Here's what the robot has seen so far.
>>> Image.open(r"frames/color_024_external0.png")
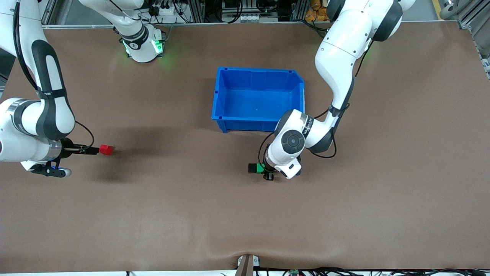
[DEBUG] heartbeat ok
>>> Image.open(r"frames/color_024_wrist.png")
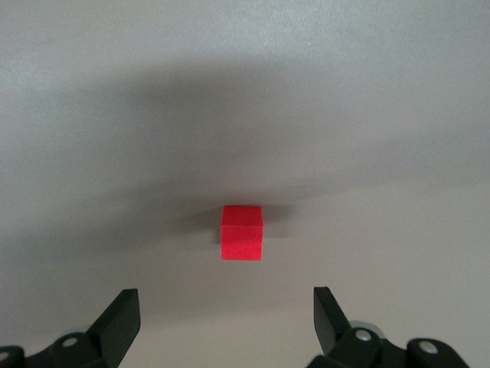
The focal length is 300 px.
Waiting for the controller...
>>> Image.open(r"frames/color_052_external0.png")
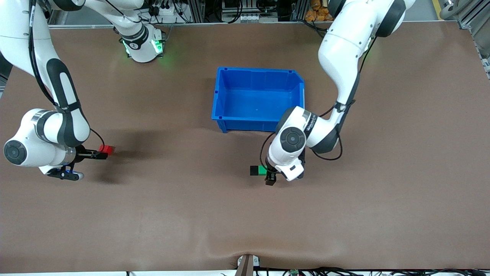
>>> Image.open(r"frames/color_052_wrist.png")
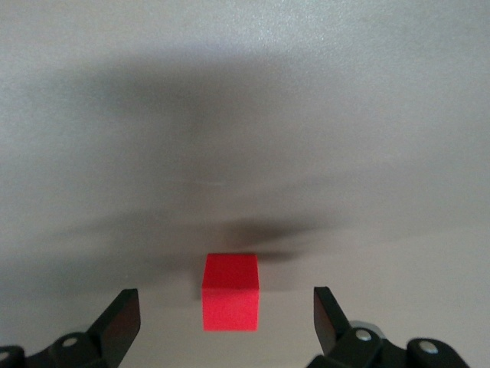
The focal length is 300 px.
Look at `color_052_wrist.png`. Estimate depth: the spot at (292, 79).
about 162 millimeters
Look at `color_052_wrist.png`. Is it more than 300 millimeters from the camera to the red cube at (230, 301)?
nope
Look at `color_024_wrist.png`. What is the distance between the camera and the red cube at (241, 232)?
about 244 millimeters
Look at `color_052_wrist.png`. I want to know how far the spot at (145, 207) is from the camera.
about 191 millimeters
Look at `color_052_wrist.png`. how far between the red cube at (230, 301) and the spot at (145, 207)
about 80 millimeters
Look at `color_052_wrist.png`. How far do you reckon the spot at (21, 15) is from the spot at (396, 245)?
about 258 millimeters
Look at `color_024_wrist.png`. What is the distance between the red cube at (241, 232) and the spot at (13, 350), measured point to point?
about 164 millimeters
